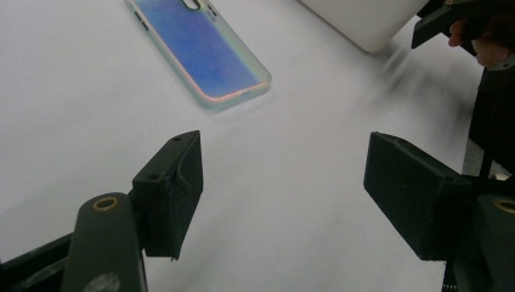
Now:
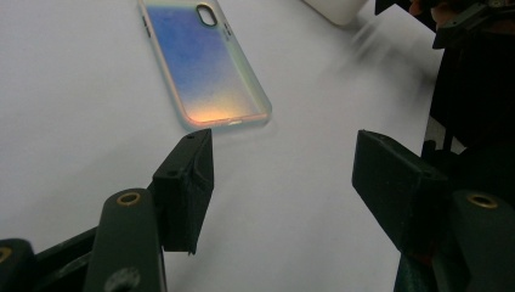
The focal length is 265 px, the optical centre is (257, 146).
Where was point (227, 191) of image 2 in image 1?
[252, 244]
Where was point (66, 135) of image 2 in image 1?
[94, 184]
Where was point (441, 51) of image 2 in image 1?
[480, 76]
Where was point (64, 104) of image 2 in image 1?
[94, 150]
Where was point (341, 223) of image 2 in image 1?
[371, 279]
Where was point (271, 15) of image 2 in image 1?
[299, 44]
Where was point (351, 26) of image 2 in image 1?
[382, 53]
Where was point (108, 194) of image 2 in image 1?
hidden
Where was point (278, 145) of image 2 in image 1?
[305, 190]
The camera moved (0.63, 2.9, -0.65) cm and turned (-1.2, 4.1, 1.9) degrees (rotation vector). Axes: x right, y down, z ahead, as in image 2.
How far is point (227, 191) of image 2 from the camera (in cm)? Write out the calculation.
Match in image 1: (252, 244)
Lens distortion: small
Corrected for the turn = (252, 244) rotated by (1.2, -4.1, -1.9) degrees = (236, 238)
Parallax in y = 238 - 191 = 47 px
Pixels from centre = 238 - 146 = 92 px
Depth = (focal length * move down - pixels from centre * move ahead) / parallax = (265 * 2.9 - 92 * (-0.65)) / 47 = (768.5 - (-59.8)) / 47 = 828.3 / 47 = 17.6 cm
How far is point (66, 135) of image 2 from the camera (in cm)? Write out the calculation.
Match in image 1: (94, 184)
Lens distortion: small
Corrected for the turn = (94, 184) rotated by (1.2, -4.1, -1.9) degrees = (69, 186)
Parallax in y = 186 - 135 = 51 px
Pixels from centre = 186 - 146 = 40 px
Depth = (focal length * move down - pixels from centre * move ahead) / parallax = (265 * 2.9 - 40 * (-0.65)) / 51 = (768.5 - (-26)) / 51 = 794.5 / 51 = 15.6 cm
